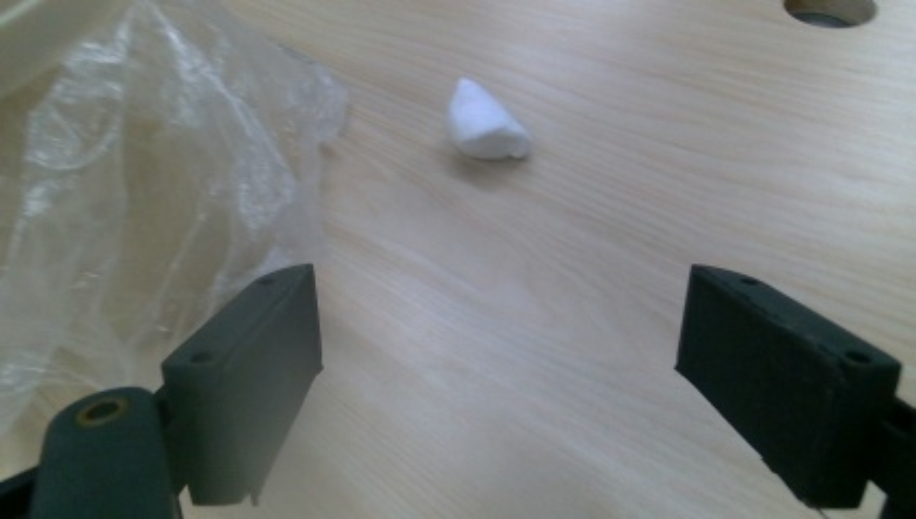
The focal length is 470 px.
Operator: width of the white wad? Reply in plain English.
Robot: About 3 cm.
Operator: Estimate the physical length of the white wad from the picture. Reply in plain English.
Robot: Looks like 4 cm.
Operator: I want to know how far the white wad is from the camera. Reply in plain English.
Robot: 22 cm or so.
